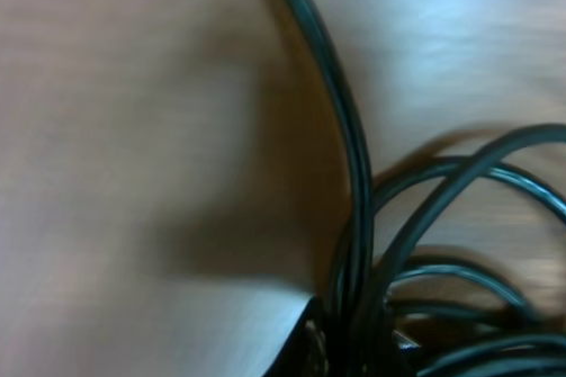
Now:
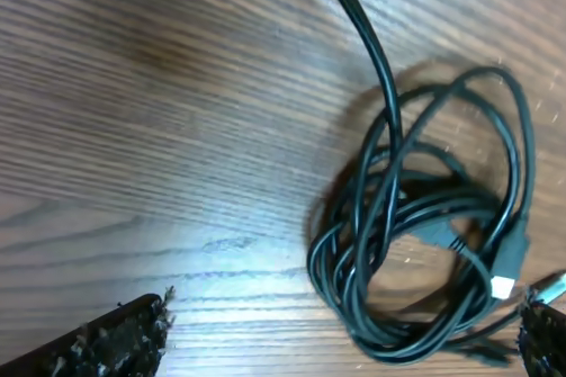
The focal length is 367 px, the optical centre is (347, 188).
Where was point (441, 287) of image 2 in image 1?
out of view
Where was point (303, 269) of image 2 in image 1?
out of view
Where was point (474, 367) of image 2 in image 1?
out of view
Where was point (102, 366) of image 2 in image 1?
on the gripper
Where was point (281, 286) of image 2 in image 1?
out of view
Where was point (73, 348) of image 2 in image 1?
on the gripper
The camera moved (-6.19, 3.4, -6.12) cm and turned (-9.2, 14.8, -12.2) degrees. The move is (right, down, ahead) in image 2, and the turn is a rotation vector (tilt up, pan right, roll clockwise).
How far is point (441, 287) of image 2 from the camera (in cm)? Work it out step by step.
Match in image 1: out of view, so can't triangulate
Depth by eye ≈ 21.2 cm
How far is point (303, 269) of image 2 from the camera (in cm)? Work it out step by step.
Match in image 1: out of view, so can't triangulate
Depth by eye ≈ 18.6 cm
